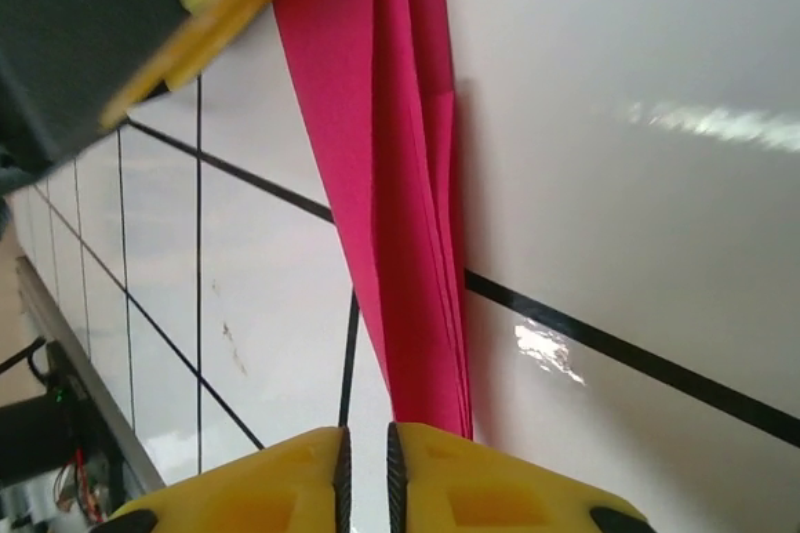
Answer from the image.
the paper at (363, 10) distance from fingertips (centimetres) ... 9.1
